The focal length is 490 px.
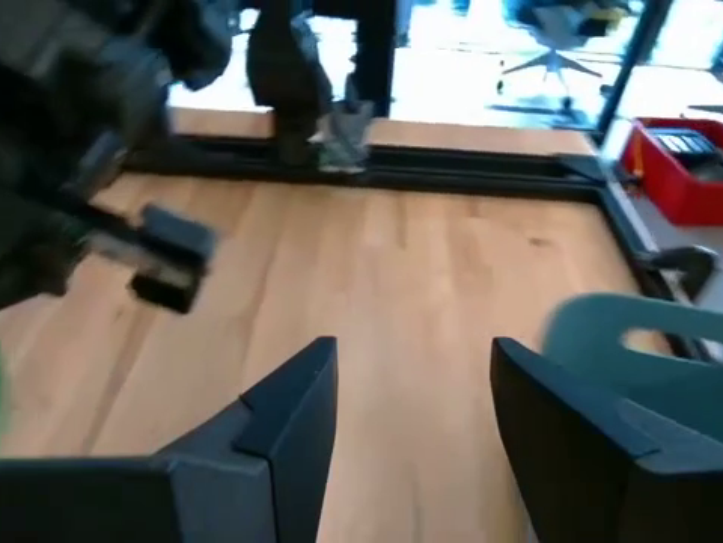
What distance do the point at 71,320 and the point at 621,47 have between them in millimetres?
2834

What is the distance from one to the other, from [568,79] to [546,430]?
313.5 centimetres

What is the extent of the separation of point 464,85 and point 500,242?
8.161 feet

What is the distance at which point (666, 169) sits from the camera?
1886mm

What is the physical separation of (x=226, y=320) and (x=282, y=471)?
372 mm

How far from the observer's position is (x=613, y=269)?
49.1cm

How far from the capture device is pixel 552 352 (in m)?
0.283

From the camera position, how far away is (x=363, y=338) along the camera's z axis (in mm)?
412

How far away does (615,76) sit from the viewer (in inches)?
94.83

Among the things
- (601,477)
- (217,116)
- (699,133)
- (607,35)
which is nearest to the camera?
(601,477)

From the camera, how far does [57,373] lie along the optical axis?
37.5 cm

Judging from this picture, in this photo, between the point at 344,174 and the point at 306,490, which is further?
the point at 344,174

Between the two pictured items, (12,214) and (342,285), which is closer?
(12,214)

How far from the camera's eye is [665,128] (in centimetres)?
215.0

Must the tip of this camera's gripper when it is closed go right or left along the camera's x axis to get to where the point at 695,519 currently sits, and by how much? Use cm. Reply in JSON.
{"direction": "right", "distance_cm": 2.0}

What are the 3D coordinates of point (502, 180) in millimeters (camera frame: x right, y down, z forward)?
(170, -110, 584)

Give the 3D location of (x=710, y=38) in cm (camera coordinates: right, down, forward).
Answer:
(177.1, -118.2, 241.4)

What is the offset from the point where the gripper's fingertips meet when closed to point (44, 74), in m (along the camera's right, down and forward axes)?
(-0.122, -0.086, 0.059)

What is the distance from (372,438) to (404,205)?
29.0 cm

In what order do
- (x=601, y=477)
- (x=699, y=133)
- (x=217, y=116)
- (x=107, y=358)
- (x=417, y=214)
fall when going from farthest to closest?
(x=699, y=133) > (x=217, y=116) > (x=417, y=214) > (x=107, y=358) > (x=601, y=477)

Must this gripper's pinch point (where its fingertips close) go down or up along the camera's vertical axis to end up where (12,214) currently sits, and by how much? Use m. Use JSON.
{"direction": "up", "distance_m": 0.040}

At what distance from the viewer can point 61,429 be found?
34.2 cm

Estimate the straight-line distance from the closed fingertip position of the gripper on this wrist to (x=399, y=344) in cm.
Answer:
30.4

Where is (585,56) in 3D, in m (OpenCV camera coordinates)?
(1.257, -1.205, 2.692)

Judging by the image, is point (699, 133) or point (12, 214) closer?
point (12, 214)

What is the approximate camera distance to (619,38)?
253.1cm

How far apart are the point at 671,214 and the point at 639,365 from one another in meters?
1.902
